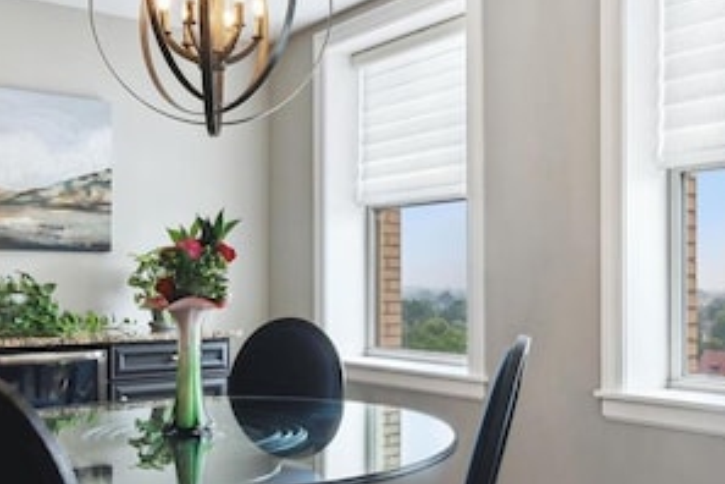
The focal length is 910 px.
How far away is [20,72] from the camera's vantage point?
4.45 meters

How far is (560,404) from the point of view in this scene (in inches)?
141

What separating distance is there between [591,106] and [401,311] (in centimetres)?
176

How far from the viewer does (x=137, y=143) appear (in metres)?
4.84

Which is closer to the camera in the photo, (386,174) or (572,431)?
(572,431)

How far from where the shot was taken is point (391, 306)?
4934mm

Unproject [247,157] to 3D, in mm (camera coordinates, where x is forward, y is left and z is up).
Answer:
(5319, 673, 493)

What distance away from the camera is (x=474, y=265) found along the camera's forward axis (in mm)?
4024

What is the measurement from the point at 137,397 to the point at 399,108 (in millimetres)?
1943

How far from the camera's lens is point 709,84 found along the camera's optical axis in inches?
127

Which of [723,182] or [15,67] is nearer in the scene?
[723,182]

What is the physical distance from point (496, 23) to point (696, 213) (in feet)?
3.83

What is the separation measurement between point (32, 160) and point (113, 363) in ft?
3.59

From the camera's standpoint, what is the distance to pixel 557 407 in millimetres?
3599

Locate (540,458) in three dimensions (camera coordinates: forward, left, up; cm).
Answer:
(366, -70, -85)

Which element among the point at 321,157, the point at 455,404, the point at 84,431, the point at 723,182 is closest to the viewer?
the point at 84,431

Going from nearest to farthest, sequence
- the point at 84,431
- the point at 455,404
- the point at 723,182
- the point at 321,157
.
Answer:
the point at 84,431
the point at 723,182
the point at 455,404
the point at 321,157

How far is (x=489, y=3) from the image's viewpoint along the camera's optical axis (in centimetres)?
394

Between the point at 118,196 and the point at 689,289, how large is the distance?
2.84 m

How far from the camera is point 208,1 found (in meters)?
2.25

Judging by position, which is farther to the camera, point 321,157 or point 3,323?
point 321,157

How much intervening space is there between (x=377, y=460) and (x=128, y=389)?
2.42m

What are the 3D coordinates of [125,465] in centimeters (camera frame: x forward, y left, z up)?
(203, 53, -50)
